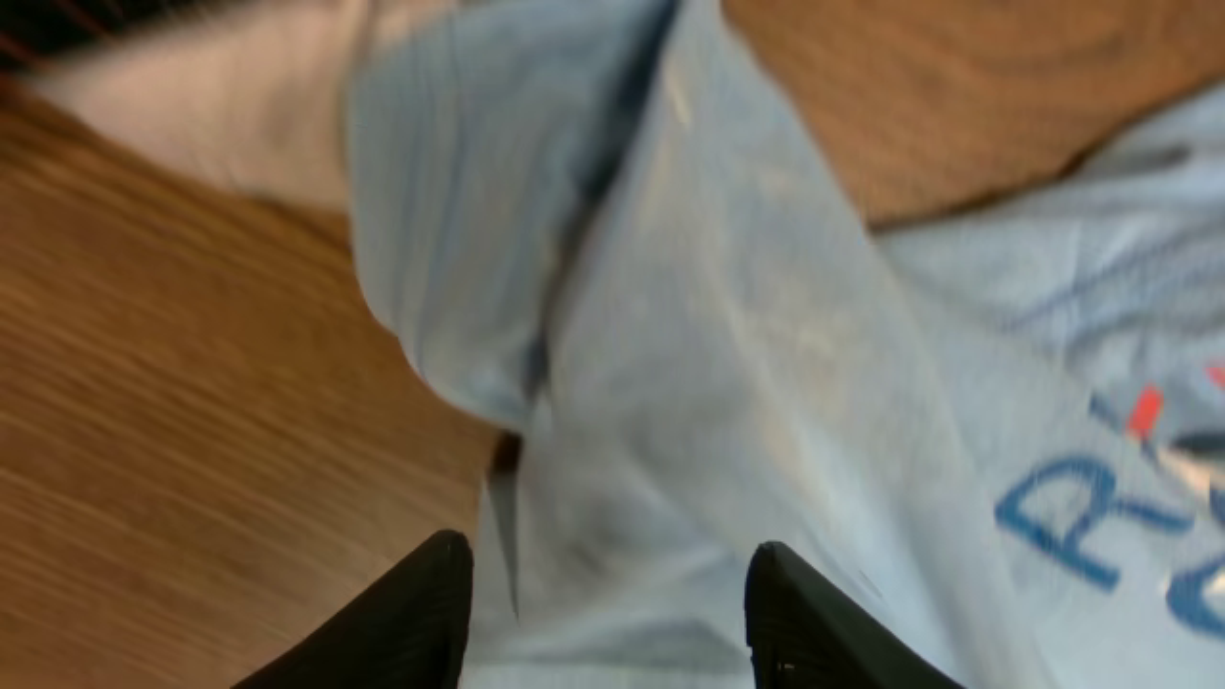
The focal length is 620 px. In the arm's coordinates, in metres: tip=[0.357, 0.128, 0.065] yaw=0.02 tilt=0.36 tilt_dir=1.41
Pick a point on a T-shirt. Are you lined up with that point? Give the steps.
T-shirt: at (594, 226)
Where the gripper would land: (593, 450)
Gap right in the image ≈ 0.000 m
Gap up in the image ≈ 0.056 m
Image right, in the arm's axes = (cos(yaw), sin(yaw)) = (cos(0.02), sin(0.02)) = (1.000, 0.020)
Image up, in the arm's axes = (-sin(yaw), cos(yaw)) = (-0.020, 1.000)
Move = gap right × image right + gap up × image up = 0.000 × (1.000, 0.020) + 0.056 × (-0.020, 1.000) = (-0.001, 0.056) m
New position = tip + move = (0.357, 0.128) + (-0.001, 0.056) = (0.356, 0.184) m
Length of the move = √((-0.001)² + 0.056²) = 0.056 m
Lined up (within 0.02 m)? 0.056 ≥ 0.02, so no
